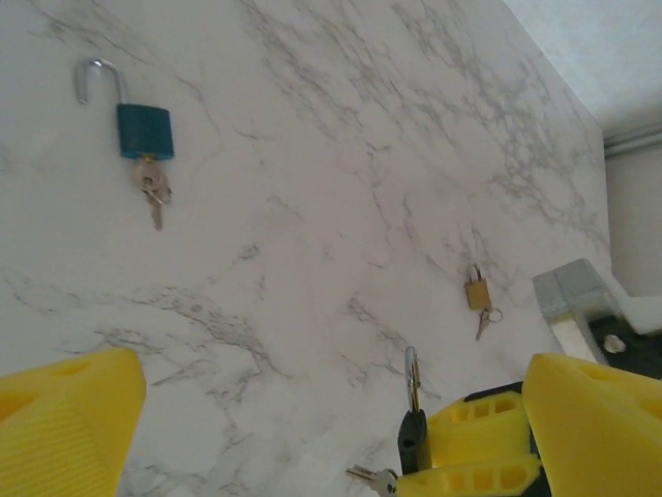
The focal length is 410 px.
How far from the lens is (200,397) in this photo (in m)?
0.205

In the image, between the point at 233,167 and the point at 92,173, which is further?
the point at 233,167

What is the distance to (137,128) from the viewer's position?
0.194 m

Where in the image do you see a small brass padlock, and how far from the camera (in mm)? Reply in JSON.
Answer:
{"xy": [477, 293], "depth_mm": 370}

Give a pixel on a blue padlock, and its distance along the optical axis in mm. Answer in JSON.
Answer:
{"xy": [145, 130], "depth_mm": 196}

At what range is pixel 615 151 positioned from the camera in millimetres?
737

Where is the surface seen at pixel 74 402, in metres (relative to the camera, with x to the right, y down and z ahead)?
(-0.046, 0.028, 0.072)

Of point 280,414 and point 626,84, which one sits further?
point 626,84

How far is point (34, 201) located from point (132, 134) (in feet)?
0.169

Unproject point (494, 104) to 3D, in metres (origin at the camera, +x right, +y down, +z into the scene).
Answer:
(0.191, -0.165, 0.465)

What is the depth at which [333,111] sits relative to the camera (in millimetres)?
295

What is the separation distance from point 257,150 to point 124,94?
0.252 ft

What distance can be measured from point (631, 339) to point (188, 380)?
18.7 centimetres

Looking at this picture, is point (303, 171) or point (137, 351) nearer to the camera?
point (137, 351)

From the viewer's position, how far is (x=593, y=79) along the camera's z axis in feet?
2.054

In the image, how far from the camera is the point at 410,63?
366mm

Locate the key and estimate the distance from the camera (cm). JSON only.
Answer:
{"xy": [378, 478], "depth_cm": 20.7}

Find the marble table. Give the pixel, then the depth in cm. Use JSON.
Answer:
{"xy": [310, 207], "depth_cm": 26.9}

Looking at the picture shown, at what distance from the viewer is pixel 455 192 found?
38.5cm

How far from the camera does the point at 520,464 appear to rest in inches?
6.12

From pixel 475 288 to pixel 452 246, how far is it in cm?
4.3
